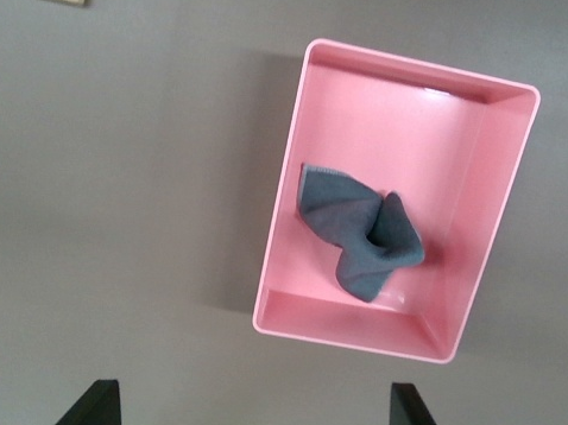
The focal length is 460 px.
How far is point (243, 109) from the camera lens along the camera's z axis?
56.0cm

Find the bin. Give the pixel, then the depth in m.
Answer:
(494, 177), 0.514 m

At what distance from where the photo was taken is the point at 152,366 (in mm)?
646

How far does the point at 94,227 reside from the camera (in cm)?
59.5

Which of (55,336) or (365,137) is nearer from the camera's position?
(365,137)

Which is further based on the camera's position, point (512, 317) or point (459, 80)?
point (512, 317)

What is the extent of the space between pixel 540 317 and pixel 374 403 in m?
0.263

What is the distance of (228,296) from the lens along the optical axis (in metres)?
0.620

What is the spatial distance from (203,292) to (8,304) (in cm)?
26.7

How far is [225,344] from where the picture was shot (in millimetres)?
639

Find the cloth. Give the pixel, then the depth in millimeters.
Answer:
(360, 238), 511 millimeters

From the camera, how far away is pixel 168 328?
632 millimetres

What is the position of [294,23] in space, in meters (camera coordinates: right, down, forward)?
(0.012, -0.219, 0.536)

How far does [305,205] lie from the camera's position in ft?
1.933

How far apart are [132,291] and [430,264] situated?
0.402m

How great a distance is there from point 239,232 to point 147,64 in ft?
0.755

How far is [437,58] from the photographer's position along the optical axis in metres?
0.545

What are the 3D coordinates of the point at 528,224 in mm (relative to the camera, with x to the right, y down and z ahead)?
(321, 16, 596)

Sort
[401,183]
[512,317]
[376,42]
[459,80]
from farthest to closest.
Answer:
1. [512,317]
2. [401,183]
3. [376,42]
4. [459,80]
